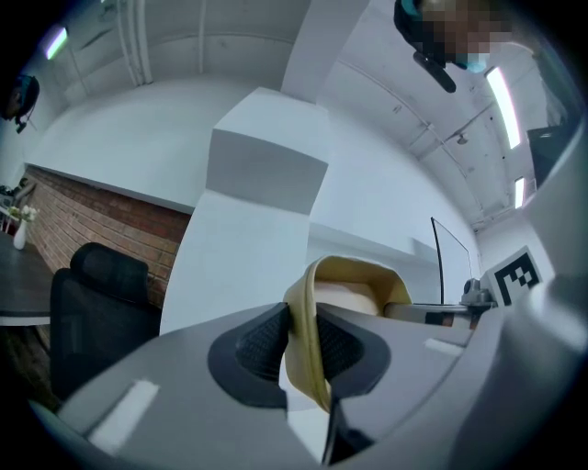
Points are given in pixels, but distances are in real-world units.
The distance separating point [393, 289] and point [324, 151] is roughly 48.2 cm.
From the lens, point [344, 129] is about 93.9 cm away.
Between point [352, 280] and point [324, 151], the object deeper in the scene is point [324, 151].
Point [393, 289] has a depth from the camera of 15.4 cm.
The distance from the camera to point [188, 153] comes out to 52.2 cm.
